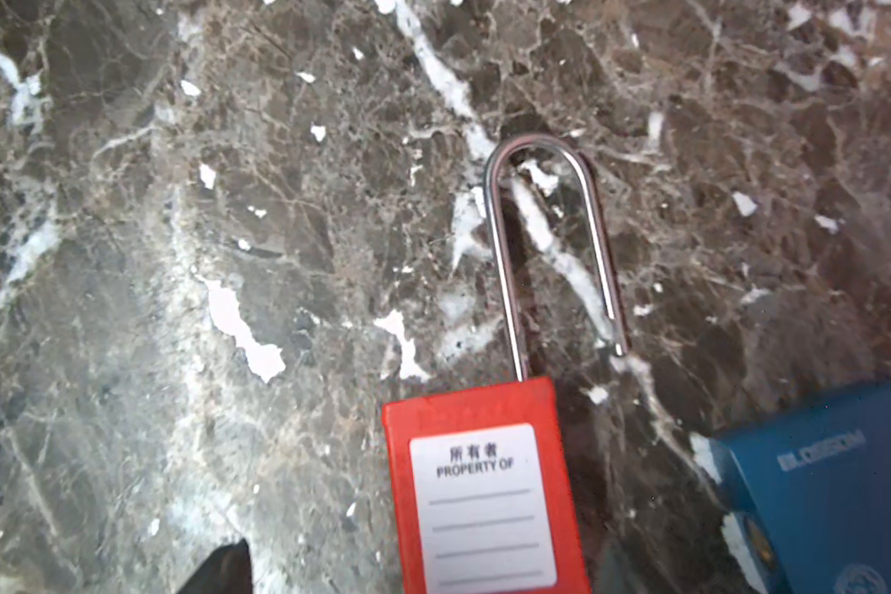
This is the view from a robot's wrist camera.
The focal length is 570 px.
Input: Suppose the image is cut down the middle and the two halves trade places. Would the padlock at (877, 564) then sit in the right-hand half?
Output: no
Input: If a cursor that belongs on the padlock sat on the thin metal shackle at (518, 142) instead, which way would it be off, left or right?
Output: left
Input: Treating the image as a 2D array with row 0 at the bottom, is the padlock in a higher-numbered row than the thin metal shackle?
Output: no
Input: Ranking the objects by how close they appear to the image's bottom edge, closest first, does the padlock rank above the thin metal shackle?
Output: yes
